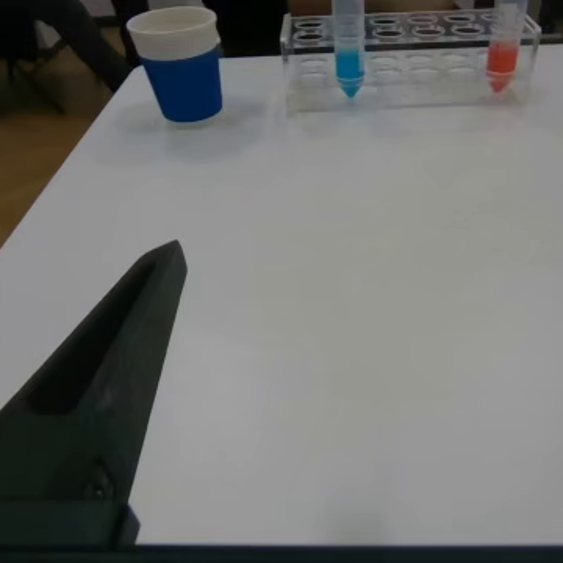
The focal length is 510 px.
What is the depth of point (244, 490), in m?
0.224
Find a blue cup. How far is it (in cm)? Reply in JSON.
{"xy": [180, 85], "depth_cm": 44.7}
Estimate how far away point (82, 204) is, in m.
0.392
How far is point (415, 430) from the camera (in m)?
0.243
